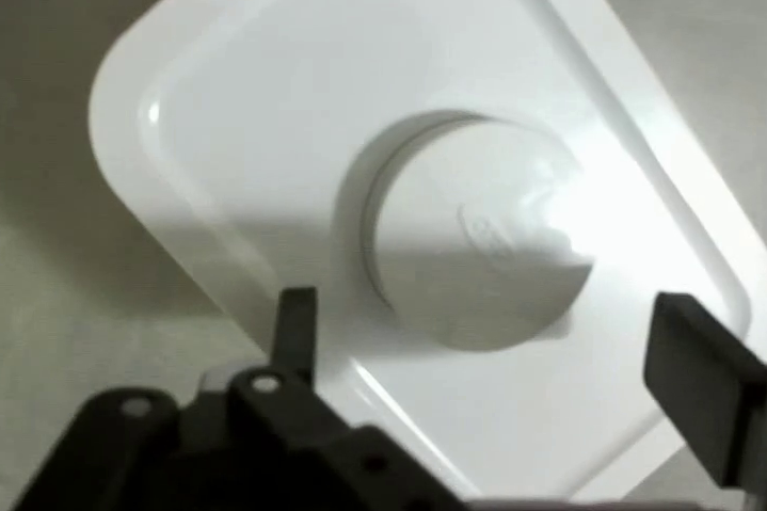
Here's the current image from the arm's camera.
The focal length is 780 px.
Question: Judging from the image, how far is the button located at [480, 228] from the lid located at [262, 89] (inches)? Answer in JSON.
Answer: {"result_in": 2.1}

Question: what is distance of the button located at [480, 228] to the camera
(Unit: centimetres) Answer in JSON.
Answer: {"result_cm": 16.3}

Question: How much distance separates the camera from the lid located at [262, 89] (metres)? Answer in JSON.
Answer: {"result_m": 0.161}

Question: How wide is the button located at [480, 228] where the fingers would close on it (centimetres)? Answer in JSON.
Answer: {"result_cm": 4.3}

